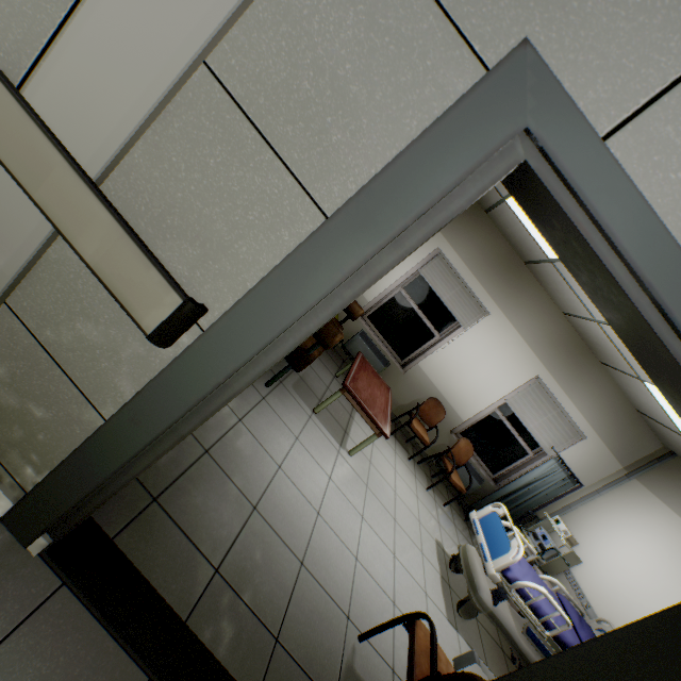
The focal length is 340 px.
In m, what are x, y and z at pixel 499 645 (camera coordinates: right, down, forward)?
(1.84, 3.52, 3.93)

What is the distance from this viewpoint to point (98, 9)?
86 centimetres

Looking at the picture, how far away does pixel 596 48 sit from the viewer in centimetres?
74

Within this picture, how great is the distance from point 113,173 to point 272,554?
220 cm

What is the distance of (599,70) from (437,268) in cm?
497

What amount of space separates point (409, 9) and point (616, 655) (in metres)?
1.99

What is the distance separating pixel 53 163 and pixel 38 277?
14.0 inches

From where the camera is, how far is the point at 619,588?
4.36 metres

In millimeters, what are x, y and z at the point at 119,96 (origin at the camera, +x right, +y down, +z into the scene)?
(-578, -639, 892)

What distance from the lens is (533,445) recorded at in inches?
240

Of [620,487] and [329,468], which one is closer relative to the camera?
[329,468]

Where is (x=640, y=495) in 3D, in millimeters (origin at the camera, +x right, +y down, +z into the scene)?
(4546, 2350, 5168)

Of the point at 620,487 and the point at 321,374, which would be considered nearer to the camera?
the point at 321,374

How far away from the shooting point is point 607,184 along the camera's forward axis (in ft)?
2.49

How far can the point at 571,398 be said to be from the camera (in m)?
5.66

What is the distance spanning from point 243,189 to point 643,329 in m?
1.09

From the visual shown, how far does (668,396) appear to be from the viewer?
39.1 inches

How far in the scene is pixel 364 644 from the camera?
2307 millimetres

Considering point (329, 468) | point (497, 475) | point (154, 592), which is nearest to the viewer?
point (154, 592)

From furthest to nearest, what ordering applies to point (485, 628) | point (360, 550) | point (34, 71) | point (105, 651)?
point (485, 628) > point (360, 550) > point (105, 651) > point (34, 71)

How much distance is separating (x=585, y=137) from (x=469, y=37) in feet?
1.13

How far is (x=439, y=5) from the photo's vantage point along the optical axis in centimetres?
77

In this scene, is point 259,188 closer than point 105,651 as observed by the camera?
Yes
